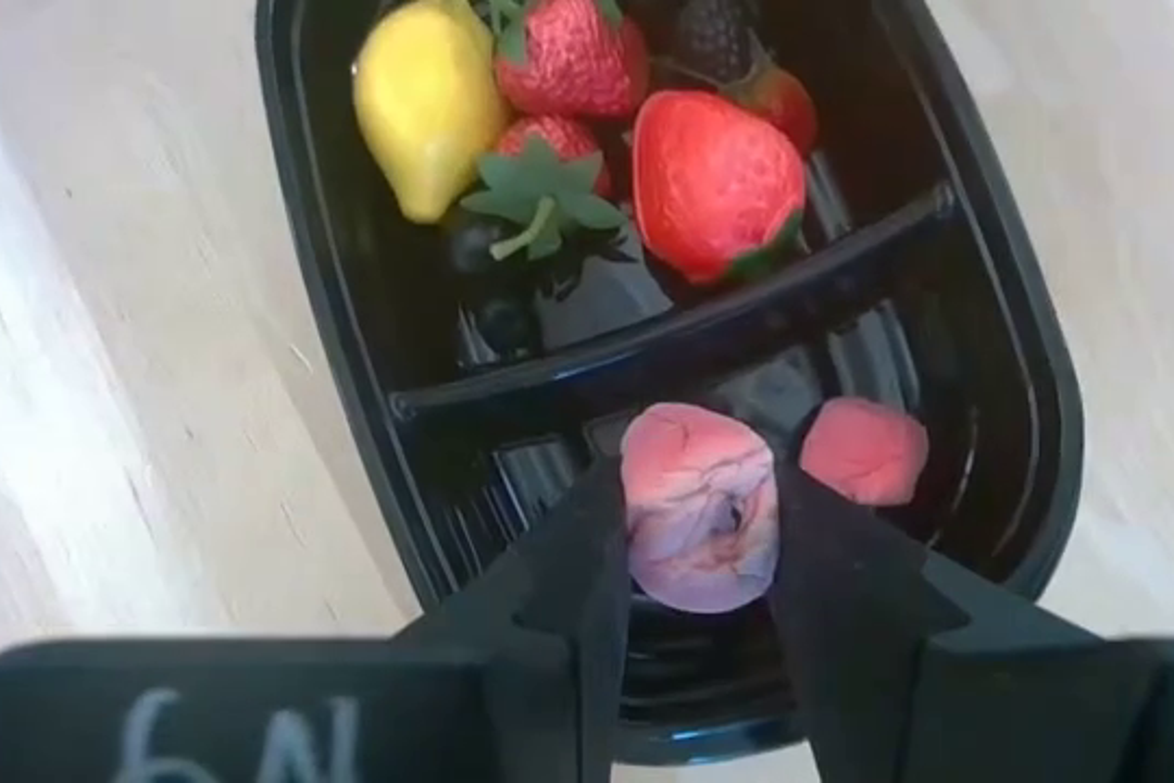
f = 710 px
Looking through the camera, the lemon is about 18.5 cm away.
The strawberry at (718,162) is approximately 4.2 cm in width.
In the real scene, the black tray at (901,318) and the lemon at (433,109) are separated by 13.6 cm, point to point.
